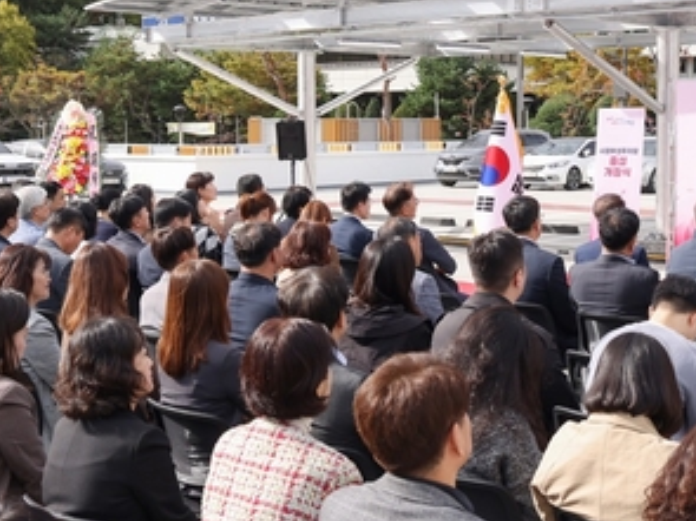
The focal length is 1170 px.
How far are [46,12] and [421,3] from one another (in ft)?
178

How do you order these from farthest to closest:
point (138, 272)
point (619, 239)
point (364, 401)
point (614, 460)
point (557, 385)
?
point (138, 272)
point (619, 239)
point (557, 385)
point (614, 460)
point (364, 401)

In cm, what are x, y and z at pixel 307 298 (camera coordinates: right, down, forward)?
(-15, 14, 442)

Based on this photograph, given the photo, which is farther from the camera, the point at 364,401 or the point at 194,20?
the point at 194,20

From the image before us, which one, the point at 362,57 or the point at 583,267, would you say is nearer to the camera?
the point at 583,267

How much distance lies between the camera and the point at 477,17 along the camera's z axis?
457 inches

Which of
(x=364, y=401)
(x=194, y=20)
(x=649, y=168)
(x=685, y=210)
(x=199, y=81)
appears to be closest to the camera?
(x=364, y=401)

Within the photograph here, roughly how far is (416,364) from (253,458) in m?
0.57

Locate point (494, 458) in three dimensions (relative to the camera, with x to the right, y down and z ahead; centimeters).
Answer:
(44, 60, 354)

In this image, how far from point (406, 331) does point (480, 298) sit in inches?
16.7

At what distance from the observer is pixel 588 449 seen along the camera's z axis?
10.5ft

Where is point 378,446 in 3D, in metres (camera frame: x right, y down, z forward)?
(0.07, 0.40, 2.52)

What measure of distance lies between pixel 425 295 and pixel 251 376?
3.06 meters

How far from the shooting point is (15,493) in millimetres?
3798

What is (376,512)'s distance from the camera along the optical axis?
2499 mm

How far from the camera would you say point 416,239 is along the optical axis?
21.6 ft

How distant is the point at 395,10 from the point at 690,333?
8483mm

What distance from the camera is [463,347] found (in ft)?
11.9

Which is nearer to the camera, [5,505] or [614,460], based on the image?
[5,505]

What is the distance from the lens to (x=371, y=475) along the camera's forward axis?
4.27 metres

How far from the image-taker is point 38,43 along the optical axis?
58569 mm

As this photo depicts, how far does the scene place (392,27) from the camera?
41.8 ft

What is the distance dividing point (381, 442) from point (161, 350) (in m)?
1.94
